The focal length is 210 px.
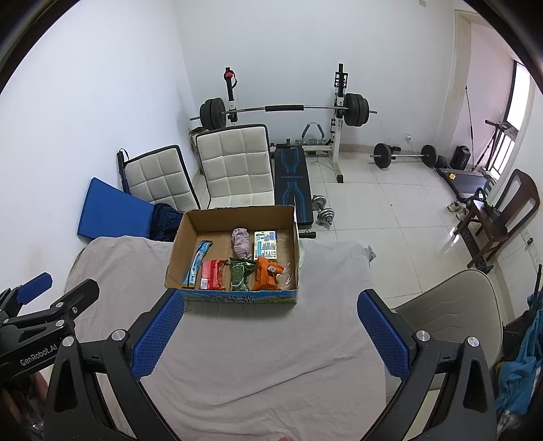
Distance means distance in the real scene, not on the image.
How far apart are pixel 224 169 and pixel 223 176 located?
4.5cm

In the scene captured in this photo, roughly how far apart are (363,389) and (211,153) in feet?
3.769

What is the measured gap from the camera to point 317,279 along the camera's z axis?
1.719ft

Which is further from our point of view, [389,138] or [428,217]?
[389,138]

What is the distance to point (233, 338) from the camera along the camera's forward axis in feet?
1.411

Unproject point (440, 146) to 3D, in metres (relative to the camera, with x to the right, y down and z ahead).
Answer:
(2.258, -1.082, 1.958)

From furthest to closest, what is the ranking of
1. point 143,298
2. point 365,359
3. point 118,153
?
point 118,153
point 143,298
point 365,359

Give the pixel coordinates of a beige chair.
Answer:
(451,305)

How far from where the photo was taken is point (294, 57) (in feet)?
4.739

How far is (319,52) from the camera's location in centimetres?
139.1

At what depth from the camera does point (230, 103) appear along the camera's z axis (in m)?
1.591

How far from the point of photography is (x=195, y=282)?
0.525m

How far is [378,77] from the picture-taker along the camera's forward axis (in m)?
1.501

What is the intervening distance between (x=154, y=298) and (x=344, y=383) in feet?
1.736

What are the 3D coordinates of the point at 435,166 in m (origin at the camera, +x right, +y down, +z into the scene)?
(2.117, -0.788, 2.001)

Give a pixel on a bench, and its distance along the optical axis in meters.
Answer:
[292,180], 1.655 meters

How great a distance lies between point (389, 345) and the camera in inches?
2.80

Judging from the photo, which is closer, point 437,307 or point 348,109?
point 437,307

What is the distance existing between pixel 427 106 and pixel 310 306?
260.7 centimetres
